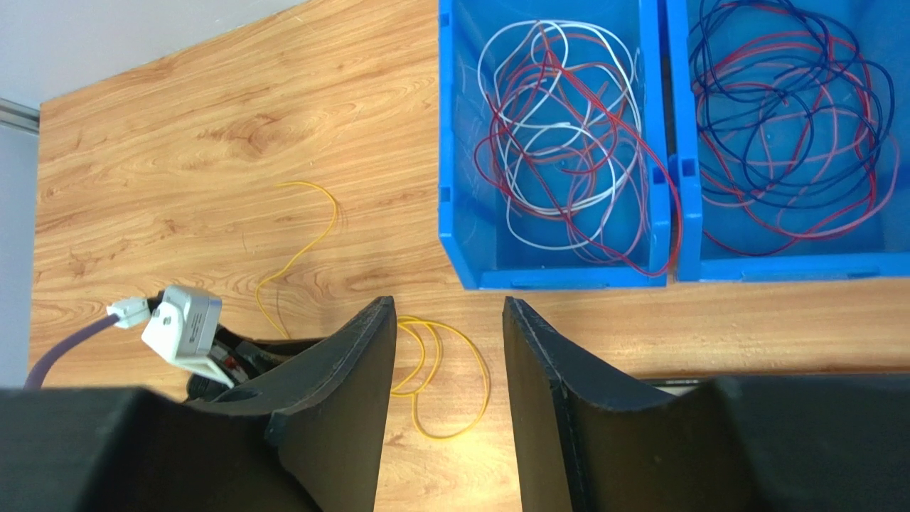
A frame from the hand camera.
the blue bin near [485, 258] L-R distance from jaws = 3.1 cm right.
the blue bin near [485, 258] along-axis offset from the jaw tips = 16.2 cm.
